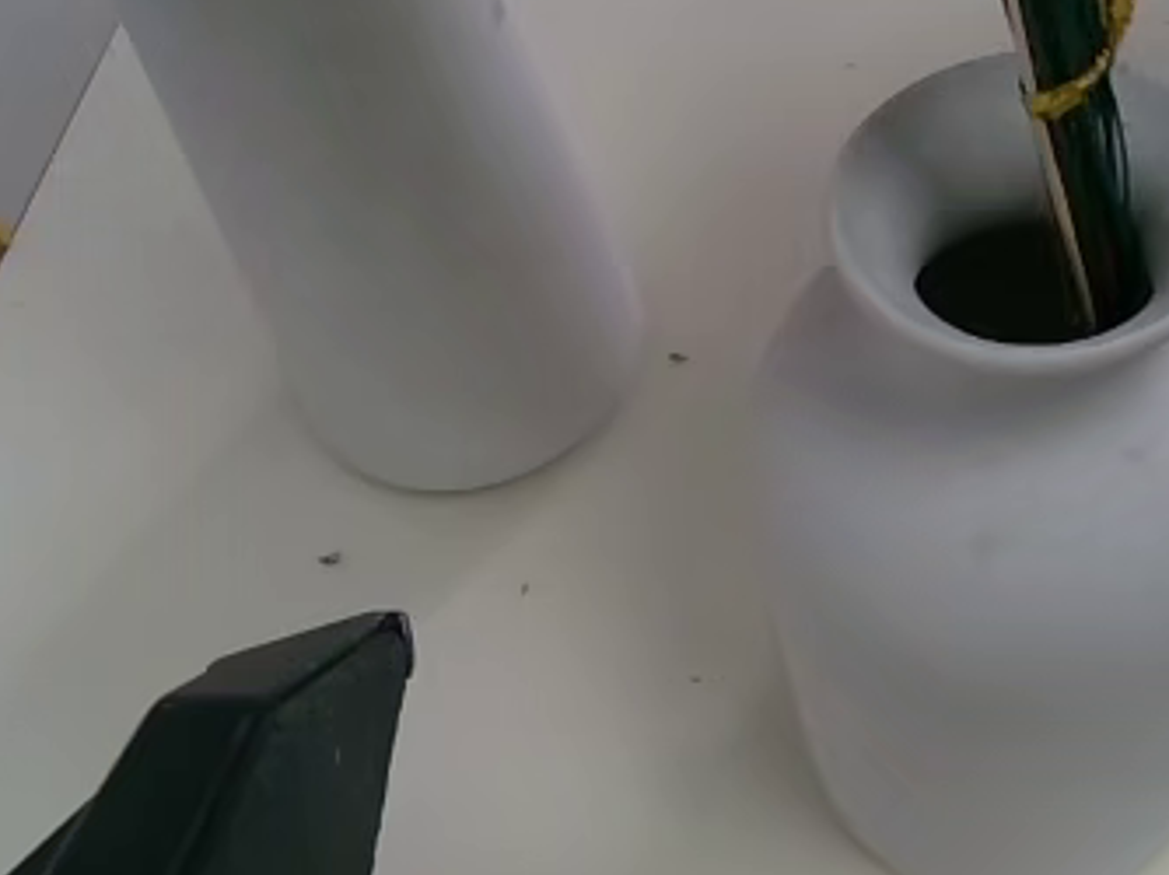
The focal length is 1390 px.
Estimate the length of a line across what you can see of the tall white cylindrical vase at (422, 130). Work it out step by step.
True size ≈ 6.3 cm
Edges: (223, 222), (537, 78)
Size in the image = sqrt((537 - 223)^2 + (222 - 78)^2) = 345 px
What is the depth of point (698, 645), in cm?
28.4
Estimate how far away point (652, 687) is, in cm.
28.0
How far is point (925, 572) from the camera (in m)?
0.164
